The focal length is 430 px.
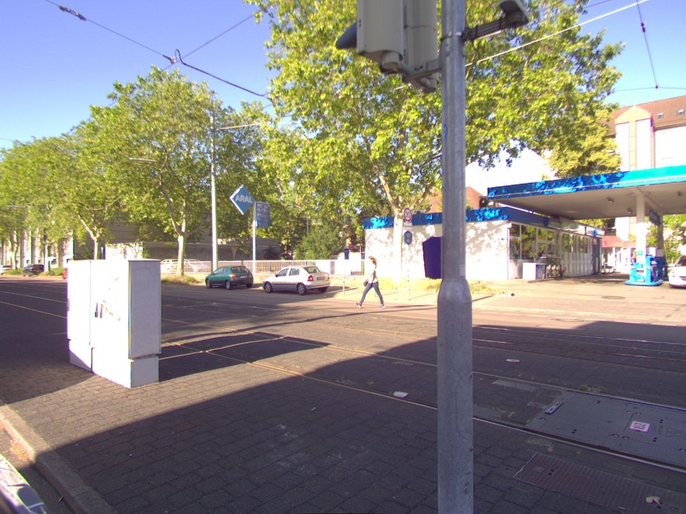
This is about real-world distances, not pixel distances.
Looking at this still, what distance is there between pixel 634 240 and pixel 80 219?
60884mm

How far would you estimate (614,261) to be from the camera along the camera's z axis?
48.0 metres

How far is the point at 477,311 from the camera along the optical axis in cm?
1357

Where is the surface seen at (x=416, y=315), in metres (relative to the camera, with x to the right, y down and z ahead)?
(1.98, 1.51, 11.45)

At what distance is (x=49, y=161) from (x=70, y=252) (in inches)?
1096

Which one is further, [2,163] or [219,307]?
[2,163]

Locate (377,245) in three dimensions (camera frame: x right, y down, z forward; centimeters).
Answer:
(226, -75, 2839)

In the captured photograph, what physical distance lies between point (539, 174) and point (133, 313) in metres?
65.2

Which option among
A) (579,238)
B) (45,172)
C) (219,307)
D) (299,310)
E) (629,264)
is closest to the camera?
(299,310)

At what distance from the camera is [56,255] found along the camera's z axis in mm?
64102

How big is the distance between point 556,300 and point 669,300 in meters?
3.59

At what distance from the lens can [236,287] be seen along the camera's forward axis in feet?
84.3

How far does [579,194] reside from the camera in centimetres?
2192

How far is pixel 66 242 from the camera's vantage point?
53361 millimetres

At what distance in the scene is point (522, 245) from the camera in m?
24.5

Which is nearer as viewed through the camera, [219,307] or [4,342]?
[4,342]

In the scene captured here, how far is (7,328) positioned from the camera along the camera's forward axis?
30.7ft

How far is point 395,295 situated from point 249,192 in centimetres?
1763

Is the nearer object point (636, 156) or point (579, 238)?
point (579, 238)

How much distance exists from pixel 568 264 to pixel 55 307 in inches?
1256

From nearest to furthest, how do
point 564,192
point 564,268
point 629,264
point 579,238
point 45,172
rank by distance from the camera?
point 564,192 → point 564,268 → point 579,238 → point 45,172 → point 629,264

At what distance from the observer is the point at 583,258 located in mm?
35861

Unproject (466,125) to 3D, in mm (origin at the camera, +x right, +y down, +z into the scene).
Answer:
(557, -576, 1927)
